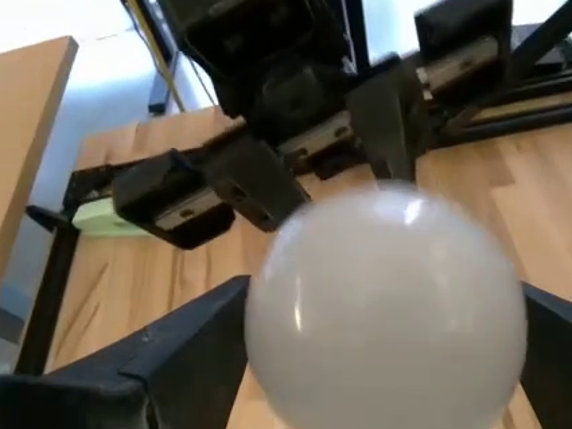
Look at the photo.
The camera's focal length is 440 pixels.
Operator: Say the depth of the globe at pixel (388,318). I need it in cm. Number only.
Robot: 7.5
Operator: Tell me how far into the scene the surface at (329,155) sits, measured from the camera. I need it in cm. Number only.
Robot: 19.1
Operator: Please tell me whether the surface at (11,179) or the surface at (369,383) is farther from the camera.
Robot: surface at (11,179)
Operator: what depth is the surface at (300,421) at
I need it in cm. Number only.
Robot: 8.2
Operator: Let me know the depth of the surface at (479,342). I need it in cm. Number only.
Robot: 7.4
